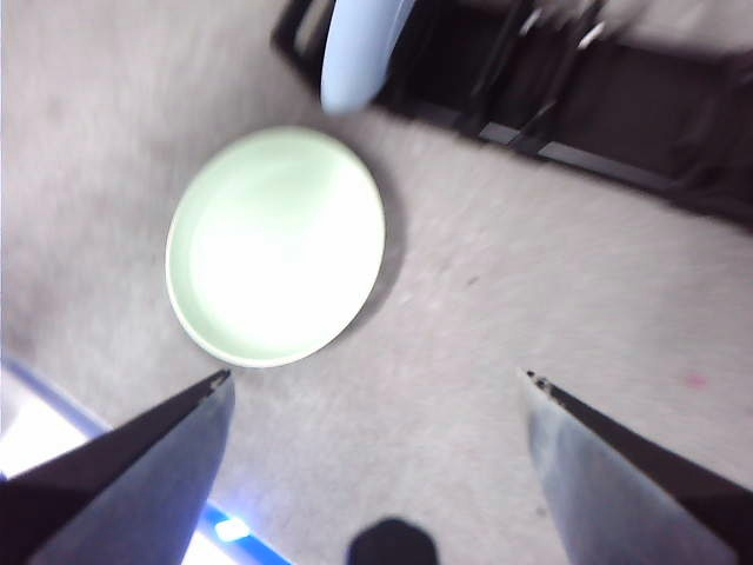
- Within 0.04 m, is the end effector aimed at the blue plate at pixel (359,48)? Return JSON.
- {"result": false}
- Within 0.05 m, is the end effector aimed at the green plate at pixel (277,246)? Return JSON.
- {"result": false}
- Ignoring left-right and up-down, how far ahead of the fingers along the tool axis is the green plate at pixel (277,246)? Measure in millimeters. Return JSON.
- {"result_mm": 324}
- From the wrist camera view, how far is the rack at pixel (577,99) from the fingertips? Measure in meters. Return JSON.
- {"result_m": 0.340}
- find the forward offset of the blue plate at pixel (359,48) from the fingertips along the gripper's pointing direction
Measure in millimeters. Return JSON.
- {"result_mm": 220}
